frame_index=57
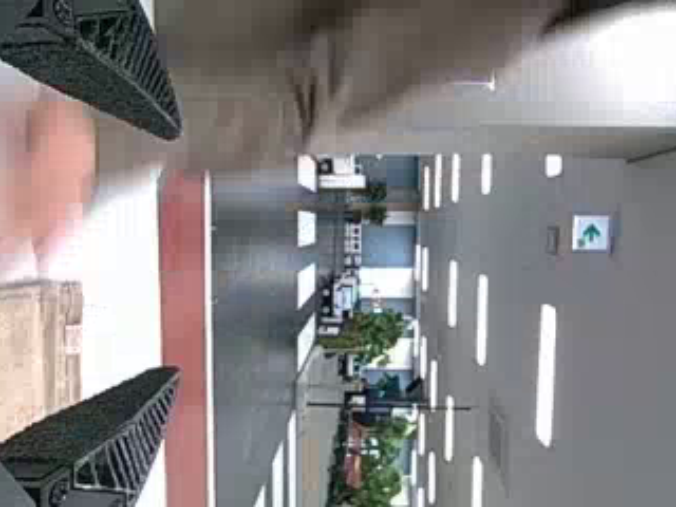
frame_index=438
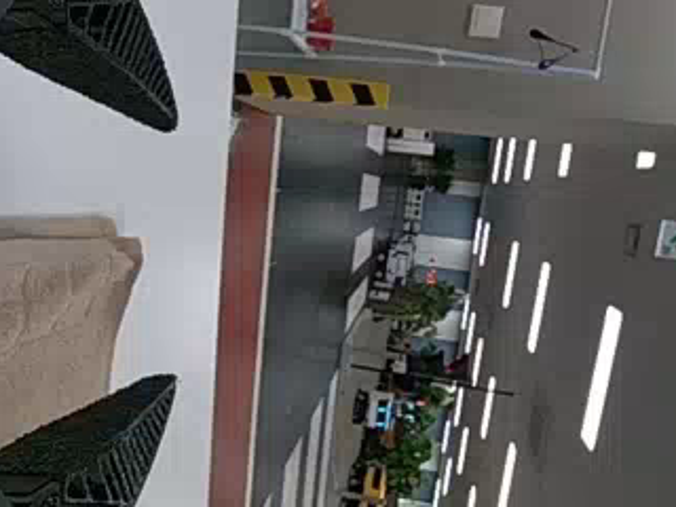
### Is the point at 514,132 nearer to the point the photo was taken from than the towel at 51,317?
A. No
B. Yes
A

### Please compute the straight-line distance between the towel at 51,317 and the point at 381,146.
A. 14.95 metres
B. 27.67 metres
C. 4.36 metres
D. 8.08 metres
D

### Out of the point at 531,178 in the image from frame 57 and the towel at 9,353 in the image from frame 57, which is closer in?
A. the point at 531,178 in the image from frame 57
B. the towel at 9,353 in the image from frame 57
B

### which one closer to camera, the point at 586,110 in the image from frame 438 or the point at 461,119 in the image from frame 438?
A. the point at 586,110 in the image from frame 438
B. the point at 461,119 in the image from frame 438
A

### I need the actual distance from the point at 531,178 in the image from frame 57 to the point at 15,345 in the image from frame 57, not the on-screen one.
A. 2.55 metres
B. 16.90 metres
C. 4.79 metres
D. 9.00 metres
C

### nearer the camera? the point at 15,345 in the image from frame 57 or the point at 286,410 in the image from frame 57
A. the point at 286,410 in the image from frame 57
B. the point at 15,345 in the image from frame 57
B

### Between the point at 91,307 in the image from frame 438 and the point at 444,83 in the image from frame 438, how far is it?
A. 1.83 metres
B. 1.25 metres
A

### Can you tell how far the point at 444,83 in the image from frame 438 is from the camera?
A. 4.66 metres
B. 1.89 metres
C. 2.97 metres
B

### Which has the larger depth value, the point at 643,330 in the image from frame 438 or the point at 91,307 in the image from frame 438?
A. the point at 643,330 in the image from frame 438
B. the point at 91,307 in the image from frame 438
A

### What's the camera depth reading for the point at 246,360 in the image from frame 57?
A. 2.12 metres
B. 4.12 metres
B

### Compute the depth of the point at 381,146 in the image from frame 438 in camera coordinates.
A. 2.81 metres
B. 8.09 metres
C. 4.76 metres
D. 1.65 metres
B

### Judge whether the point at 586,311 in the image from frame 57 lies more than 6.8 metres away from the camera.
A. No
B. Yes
A

